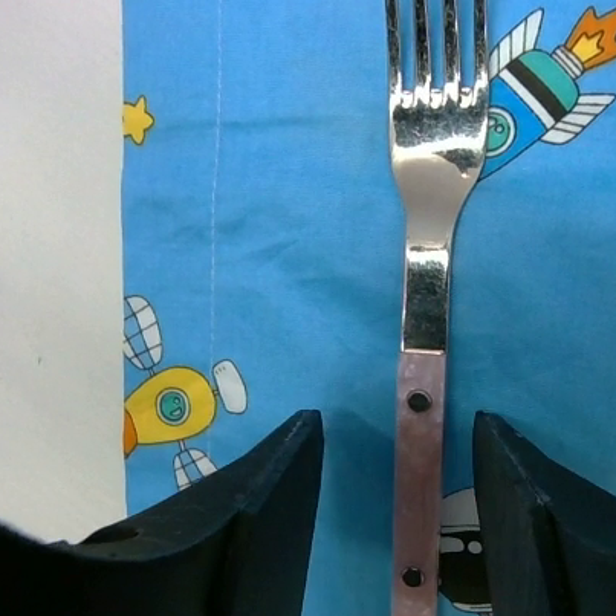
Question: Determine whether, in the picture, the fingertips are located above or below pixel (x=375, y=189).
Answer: Below

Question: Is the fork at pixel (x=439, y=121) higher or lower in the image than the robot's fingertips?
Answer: Higher

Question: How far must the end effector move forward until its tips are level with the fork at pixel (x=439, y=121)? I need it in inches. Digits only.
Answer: 1.9

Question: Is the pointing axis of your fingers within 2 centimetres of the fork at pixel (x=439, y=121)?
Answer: Nope

